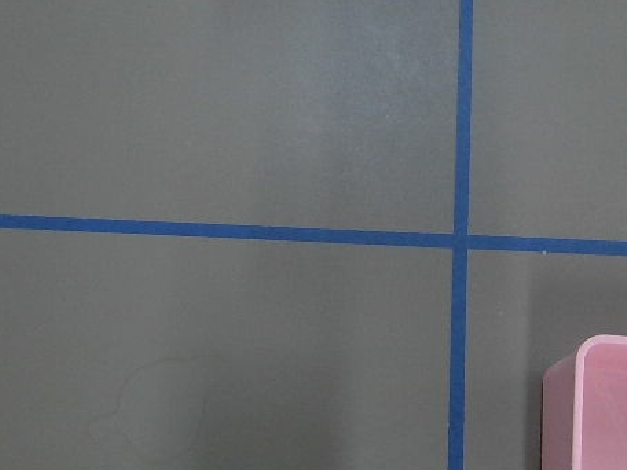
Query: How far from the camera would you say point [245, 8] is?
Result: 0.506 m
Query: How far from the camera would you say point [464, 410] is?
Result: 0.417 m
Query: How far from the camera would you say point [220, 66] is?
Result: 0.495 m
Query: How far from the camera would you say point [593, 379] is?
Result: 0.411 m
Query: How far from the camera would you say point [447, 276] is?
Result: 0.440 m
